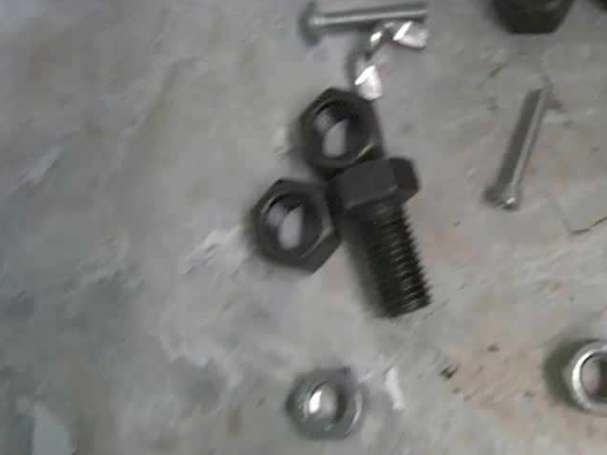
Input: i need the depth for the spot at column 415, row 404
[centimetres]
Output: Roughly 18.1 centimetres.
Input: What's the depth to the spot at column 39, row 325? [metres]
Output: I'd estimate 0.223 metres.
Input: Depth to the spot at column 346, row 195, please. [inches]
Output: About 7.1 inches from the camera.
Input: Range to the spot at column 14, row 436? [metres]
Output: Looks like 0.219 metres.
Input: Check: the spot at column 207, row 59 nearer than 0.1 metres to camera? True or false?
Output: false
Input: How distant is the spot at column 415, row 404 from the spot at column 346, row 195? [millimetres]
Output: About 60 millimetres, straight-line.
